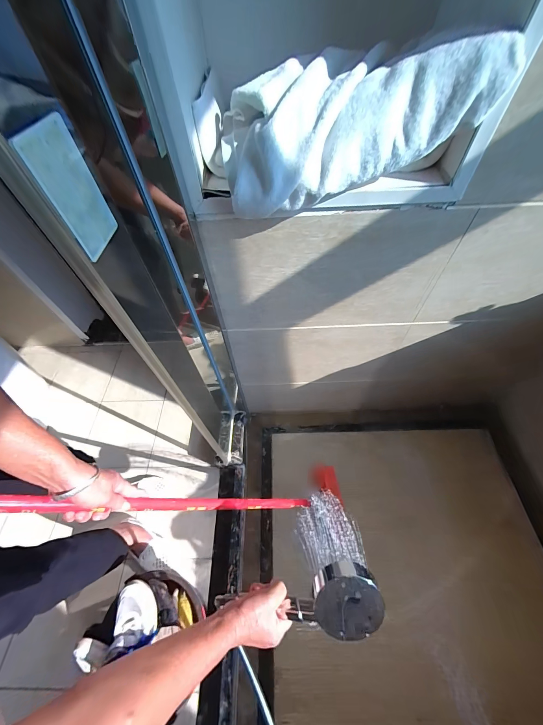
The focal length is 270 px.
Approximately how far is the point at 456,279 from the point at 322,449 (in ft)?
2.454

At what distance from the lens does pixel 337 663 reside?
73.8 centimetres

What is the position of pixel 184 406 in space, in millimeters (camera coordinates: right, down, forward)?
(-182, 91, 558)

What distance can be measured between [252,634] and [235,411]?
73.8cm

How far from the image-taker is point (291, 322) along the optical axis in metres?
0.691

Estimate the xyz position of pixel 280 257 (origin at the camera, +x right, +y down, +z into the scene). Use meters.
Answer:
(0.018, -0.212, 0.537)

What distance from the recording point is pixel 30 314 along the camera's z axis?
1321mm

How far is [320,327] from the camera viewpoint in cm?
71.3

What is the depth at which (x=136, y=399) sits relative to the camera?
1245 millimetres

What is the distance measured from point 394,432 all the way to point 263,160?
1.060 meters

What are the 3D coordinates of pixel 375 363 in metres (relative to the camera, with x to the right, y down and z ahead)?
(0.336, 0.004, 0.856)

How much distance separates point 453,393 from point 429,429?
20.5 cm

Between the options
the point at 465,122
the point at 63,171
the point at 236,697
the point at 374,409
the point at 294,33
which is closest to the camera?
the point at 63,171

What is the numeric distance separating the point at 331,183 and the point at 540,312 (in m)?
0.643

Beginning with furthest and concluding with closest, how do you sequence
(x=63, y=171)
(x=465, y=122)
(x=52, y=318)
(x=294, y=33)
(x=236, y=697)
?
(x=52, y=318)
(x=236, y=697)
(x=465, y=122)
(x=294, y=33)
(x=63, y=171)

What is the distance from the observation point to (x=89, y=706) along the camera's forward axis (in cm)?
24.3

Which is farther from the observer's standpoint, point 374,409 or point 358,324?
point 374,409

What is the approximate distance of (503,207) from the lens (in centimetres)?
44.7

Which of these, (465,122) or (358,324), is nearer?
(465,122)

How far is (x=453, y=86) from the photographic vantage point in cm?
31.1

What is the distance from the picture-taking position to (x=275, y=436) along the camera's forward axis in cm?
111.7

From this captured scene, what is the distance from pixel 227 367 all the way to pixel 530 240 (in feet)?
3.629

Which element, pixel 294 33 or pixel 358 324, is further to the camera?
pixel 358 324
